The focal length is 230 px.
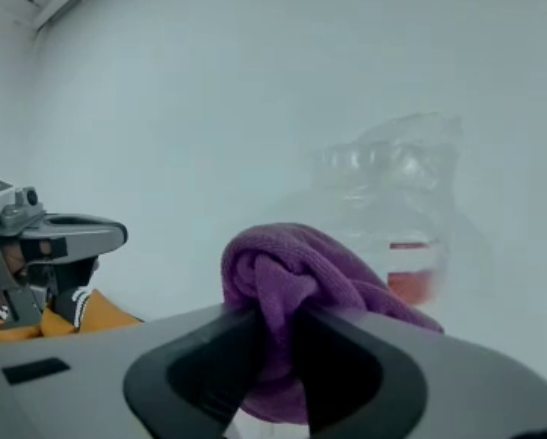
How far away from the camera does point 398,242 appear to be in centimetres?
30.7

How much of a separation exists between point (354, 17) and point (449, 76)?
378 mm

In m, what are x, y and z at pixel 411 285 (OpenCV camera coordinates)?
(0.205, 0.103, 0.306)

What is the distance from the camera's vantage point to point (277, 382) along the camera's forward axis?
111 mm

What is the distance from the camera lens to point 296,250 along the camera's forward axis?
9.9 centimetres

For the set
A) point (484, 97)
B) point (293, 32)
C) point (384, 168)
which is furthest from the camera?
point (293, 32)

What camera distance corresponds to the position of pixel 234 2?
0.680m

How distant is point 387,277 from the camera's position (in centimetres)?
31.3

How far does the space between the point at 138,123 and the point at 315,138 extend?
741 millimetres

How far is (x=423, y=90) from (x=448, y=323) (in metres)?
0.718

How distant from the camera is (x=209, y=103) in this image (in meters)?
0.733

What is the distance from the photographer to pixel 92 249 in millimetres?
195

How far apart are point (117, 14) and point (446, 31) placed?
1.706 m

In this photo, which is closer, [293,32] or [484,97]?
[484,97]

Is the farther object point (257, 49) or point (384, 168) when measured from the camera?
point (257, 49)

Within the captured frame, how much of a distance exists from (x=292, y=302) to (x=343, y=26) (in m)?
0.861

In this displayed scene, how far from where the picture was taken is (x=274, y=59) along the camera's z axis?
25.80 inches

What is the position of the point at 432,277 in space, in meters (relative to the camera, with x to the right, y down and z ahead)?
(0.247, 0.098, 0.309)

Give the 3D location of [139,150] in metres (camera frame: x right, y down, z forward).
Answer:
(-0.552, -0.269, 0.837)

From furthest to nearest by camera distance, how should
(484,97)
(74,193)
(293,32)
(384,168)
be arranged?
1. (74,193)
2. (293,32)
3. (484,97)
4. (384,168)

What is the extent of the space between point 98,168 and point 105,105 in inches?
12.63

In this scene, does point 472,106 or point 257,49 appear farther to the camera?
point 257,49

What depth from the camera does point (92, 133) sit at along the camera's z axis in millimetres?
930
